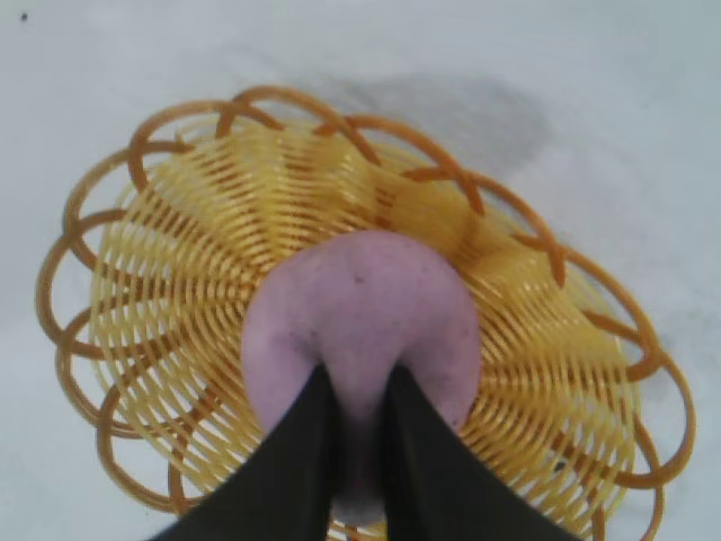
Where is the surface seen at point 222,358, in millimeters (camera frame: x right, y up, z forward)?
(-43, -31, 177)

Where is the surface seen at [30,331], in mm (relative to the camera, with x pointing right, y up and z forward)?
(-117, -26, 205)

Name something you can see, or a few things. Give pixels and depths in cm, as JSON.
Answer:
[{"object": "peach", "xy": [361, 309], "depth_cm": 11.6}]

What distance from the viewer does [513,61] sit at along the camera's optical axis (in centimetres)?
16.4

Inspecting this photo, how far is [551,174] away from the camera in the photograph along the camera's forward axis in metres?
0.166

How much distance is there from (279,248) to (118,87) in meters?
0.078

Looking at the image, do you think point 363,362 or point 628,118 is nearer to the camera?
point 363,362

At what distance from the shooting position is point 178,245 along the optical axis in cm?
17.0

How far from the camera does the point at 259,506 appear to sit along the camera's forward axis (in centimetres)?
7.2

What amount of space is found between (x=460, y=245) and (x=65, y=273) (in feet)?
0.441

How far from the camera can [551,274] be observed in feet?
0.479

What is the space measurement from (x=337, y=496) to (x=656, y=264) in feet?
0.367

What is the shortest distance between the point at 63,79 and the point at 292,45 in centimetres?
7.6

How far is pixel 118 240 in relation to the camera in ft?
0.538

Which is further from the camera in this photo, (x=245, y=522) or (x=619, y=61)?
(x=619, y=61)

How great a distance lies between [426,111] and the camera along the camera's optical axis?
0.172 m

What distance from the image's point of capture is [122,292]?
166mm
